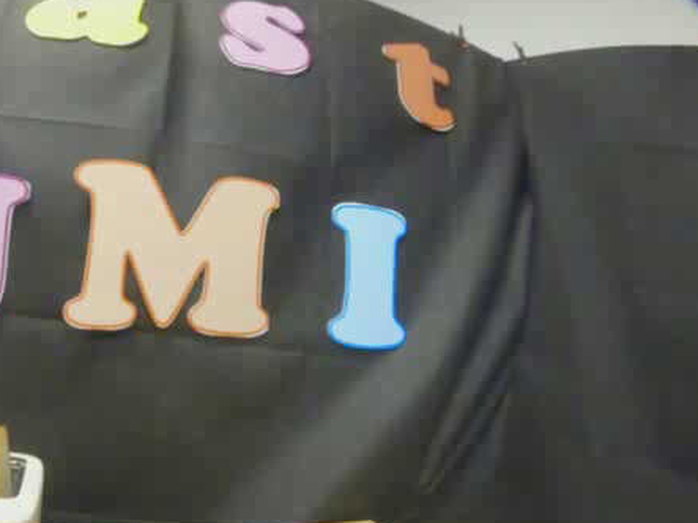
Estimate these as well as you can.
Between the surface at (48, 426) and the surface at (273, 393), how much farther out is the latter, in centimetres? Roughly is fine.

~20 cm

Tell me how far into the scene the surface at (76, 159) sits, measured from the camera. (in centimetres) Roughly is fine.

~75 cm

In this picture, how far from the camera is the surface at (163, 411), in centimetres? Roughly is fine.

~76 cm

Depth check: which is nearer the camera, the surface at (122, 120) or the surface at (216, 41)?

the surface at (122, 120)

Length of the straight line joining the surface at (46, 192) and the surface at (76, 159), in centimetres? Roughly is fine.

~8 cm

For this image, determine the depth of the surface at (46, 192). (in centimetres) Roughly is fine.

~72 cm

